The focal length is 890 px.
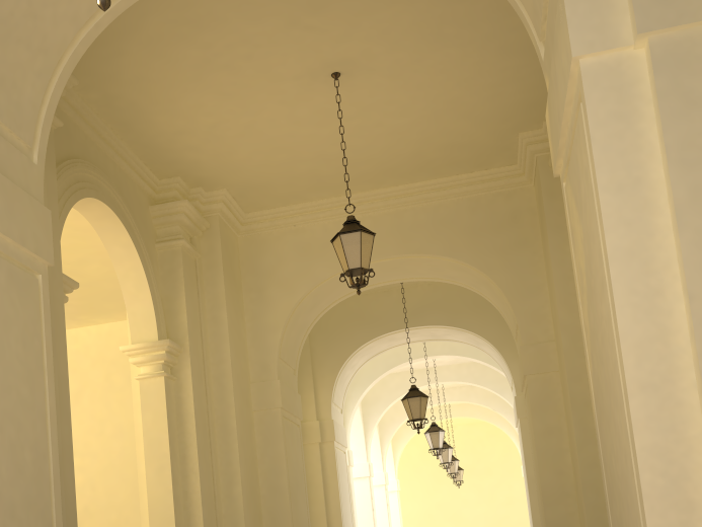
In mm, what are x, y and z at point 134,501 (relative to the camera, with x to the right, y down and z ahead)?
(-4483, 4842, 17634)

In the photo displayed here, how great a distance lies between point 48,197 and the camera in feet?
27.6

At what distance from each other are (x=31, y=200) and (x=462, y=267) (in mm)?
8275

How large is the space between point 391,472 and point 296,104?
2445 cm

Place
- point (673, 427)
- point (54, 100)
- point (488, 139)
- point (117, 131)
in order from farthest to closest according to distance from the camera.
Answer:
point (488, 139) → point (117, 131) → point (54, 100) → point (673, 427)

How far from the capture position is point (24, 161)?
21.0 ft

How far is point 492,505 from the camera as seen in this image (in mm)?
37618

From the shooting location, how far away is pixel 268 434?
42.7 ft

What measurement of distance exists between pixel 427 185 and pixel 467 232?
90 cm

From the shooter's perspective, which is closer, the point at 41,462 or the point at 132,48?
the point at 41,462

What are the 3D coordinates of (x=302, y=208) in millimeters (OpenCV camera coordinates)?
(-741, -809, 13808)

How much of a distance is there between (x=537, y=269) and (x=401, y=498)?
2715 cm

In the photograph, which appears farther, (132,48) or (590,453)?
(590,453)

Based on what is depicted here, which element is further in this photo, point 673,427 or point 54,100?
point 54,100

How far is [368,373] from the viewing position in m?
23.0

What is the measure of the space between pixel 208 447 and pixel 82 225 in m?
4.29

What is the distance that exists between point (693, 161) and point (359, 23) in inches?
231

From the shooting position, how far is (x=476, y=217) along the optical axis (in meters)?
13.5

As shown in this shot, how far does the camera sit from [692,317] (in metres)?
4.12

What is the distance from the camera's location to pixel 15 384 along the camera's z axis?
5629 mm

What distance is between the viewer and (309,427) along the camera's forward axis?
17376 mm

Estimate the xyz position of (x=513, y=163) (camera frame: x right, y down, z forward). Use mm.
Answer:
(2298, -1370, 13383)

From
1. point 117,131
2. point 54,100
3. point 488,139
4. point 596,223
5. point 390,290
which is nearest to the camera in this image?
point 596,223
